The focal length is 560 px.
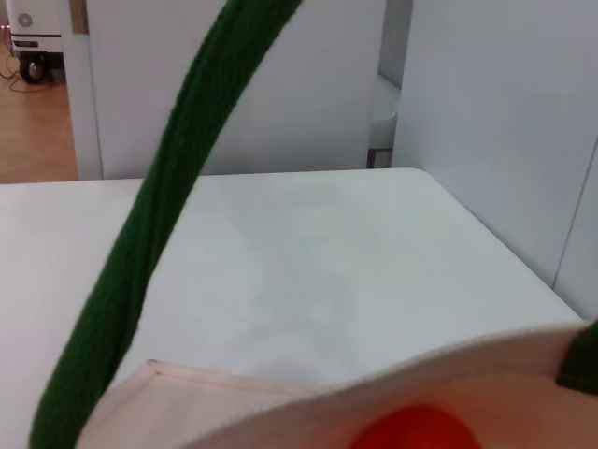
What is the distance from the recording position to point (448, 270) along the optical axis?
0.56 metres

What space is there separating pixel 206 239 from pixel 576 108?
368mm

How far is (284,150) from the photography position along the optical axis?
0.78 meters

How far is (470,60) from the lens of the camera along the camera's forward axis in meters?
0.67

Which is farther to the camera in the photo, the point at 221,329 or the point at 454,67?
the point at 454,67

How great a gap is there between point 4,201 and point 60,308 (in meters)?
0.23

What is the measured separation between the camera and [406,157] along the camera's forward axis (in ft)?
2.79

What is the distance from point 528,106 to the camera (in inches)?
22.45

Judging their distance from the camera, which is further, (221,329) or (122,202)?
(122,202)

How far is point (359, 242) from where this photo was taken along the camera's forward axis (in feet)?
1.96

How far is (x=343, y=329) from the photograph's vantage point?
0.47 m

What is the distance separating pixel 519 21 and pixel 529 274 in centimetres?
25.7

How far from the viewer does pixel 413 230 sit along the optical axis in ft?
2.06

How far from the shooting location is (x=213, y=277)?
1.725 feet

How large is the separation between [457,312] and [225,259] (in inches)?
8.76

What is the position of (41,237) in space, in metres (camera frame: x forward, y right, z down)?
(0.549, -0.253, 0.011)

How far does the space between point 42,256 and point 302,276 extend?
0.778ft

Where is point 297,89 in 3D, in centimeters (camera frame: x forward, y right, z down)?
(74.7, -1.0, -18.0)

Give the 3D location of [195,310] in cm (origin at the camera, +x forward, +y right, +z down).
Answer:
(48.1, -9.3, 7.1)

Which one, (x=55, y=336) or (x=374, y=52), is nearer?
(x=55, y=336)

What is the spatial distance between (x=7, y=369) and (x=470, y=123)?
1.773 feet
